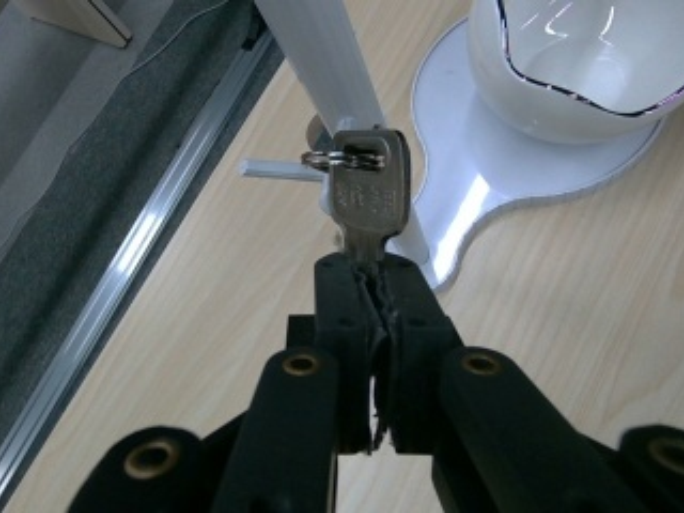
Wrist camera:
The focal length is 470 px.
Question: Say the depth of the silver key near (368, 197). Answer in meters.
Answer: approx. 0.109 m

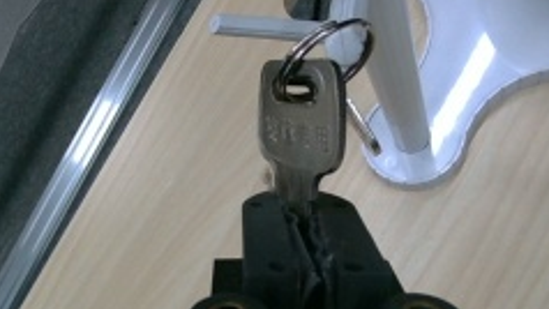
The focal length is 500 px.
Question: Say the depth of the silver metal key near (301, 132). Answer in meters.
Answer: approx. 0.104 m

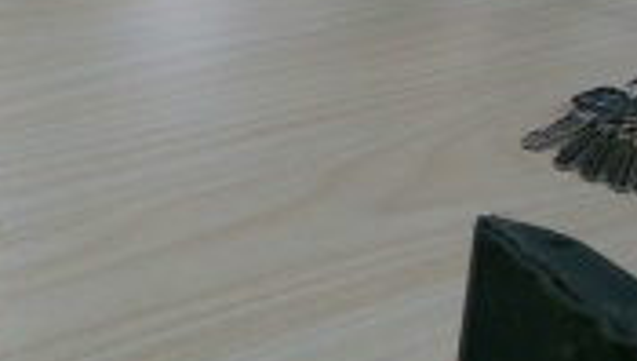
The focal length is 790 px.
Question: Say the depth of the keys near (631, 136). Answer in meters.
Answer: approx. 0.314 m

